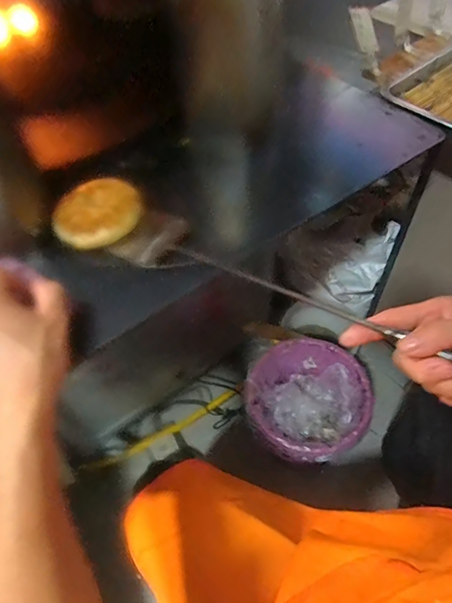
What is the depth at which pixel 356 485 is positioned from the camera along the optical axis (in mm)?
1105

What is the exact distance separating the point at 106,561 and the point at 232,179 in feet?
3.065

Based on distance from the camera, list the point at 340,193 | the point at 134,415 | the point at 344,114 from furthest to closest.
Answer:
the point at 134,415, the point at 340,193, the point at 344,114

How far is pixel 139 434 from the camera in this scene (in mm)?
1084

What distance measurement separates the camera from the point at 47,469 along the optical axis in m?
0.292

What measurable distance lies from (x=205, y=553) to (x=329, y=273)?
0.777m

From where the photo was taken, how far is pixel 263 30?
0.793m

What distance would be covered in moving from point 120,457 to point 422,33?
115.1 centimetres

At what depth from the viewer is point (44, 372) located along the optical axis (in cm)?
32.9

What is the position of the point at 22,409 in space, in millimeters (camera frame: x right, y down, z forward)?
(-148, 79, 308)

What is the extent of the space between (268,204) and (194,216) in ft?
0.680

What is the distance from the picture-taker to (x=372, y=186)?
3.061 feet

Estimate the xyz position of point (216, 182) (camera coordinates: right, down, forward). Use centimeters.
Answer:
(-2.5, -30.2, 107.4)

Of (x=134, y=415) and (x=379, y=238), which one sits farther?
(x=134, y=415)

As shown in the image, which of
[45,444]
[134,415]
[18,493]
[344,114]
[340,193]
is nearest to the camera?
[18,493]

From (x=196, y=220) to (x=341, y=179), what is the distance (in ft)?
1.296

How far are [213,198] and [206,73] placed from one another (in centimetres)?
29.9

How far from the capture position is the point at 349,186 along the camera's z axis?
0.970 m

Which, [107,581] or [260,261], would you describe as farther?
[260,261]

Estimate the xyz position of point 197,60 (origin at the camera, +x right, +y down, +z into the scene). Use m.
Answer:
(-0.059, -0.504, 0.881)

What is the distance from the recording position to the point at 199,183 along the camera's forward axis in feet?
3.579

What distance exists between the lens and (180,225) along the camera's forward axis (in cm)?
46.9

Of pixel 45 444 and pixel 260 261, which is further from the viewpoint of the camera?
pixel 260 261
